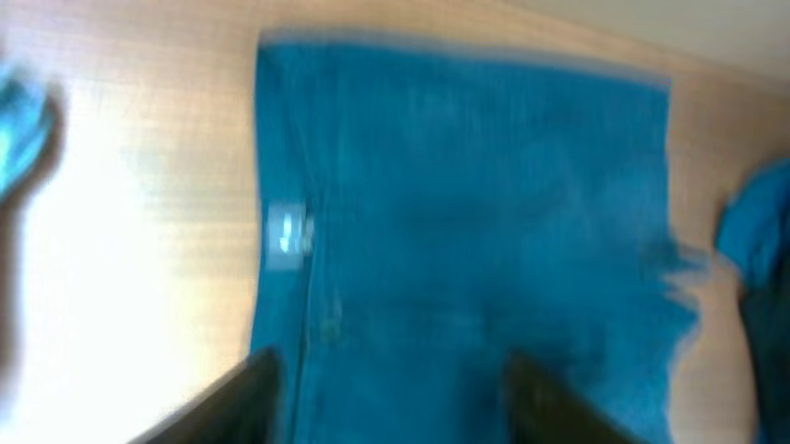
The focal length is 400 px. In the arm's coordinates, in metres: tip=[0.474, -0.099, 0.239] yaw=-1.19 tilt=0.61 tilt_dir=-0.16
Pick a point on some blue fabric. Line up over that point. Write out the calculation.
Blue fabric: at (470, 165)
Where the gripper would land: (291, 279)
Gap right in the image ~ 0.167 m
Gap up in the image ~ 0.107 m
Image right, in the arm's axes = (cos(yaw), sin(yaw)) = (cos(-1.19), sin(-1.19)) = (0.372, -0.928)
Image up, in the arm's axes = (-sin(yaw), cos(yaw)) = (0.928, 0.372)
Move = gap right * image right + gap up * image up = 0.167 * (0.372, -0.928) + 0.107 * (0.928, 0.372) = (0.161, -0.115) m
Target = tip + move = (0.474, -0.099) + (0.161, -0.115) = (0.635, -0.214) m
Distance to move = sqrt(0.161**2 + (-0.115)**2) = 0.198 m
Lined up already (within 0.02 m)? 0.198 >= 0.02, so no
